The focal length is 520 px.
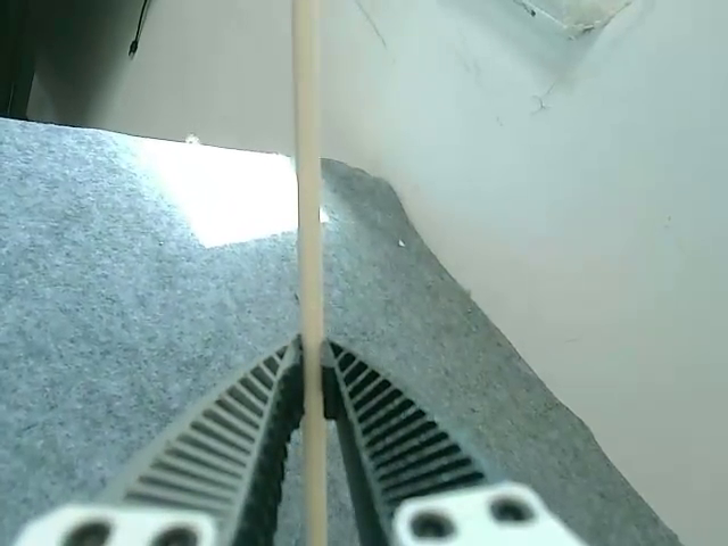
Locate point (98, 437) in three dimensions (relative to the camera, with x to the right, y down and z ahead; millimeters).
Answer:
(-102, 66, 205)

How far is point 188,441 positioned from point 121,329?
16.0cm

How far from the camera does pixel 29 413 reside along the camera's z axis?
0.19 meters

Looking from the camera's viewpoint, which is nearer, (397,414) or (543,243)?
(397,414)

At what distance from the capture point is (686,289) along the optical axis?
39.0cm

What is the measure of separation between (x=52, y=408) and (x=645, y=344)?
0.41 m

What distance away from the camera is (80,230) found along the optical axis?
0.25 meters

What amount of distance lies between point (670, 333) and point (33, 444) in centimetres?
41.8

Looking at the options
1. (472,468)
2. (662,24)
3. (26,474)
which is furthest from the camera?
(662,24)

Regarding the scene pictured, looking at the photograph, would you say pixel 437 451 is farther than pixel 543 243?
No

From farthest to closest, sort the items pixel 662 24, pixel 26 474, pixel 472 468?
pixel 662 24 > pixel 26 474 > pixel 472 468

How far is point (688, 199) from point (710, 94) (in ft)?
0.24

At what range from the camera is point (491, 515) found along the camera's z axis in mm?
73

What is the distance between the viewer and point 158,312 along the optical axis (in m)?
0.25

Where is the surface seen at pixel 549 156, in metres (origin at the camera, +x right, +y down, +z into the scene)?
(0.168, -0.098, 0.451)

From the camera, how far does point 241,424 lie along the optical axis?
96 mm

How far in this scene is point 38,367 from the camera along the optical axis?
20.4 centimetres

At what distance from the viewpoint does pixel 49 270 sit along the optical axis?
23.0 centimetres

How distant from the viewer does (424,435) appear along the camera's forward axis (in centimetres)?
9.4

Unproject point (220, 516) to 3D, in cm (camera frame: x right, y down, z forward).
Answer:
(-2.0, 3.7, 7.7)

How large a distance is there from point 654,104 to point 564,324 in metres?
0.19

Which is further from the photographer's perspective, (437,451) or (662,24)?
(662,24)

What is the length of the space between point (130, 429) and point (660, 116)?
40.6cm
